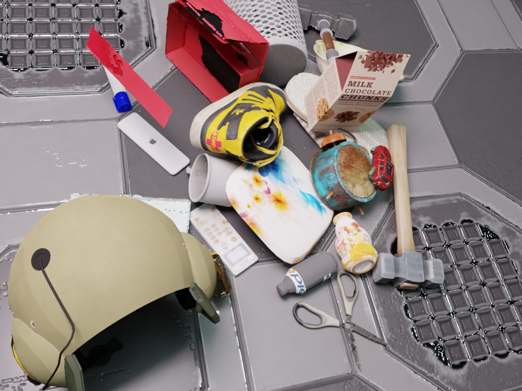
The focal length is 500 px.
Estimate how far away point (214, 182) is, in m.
0.820
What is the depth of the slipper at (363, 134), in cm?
98.8
